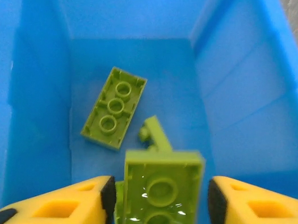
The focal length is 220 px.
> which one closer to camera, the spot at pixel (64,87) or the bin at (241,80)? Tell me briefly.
the bin at (241,80)
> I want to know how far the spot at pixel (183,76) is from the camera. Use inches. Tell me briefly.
Maybe 8.9 inches.
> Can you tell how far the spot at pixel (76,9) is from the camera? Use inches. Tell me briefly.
7.3 inches from the camera.
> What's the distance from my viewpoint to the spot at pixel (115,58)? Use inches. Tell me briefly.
The depth is 8.7 inches.
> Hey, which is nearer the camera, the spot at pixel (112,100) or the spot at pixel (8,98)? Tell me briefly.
Looks like the spot at pixel (8,98).
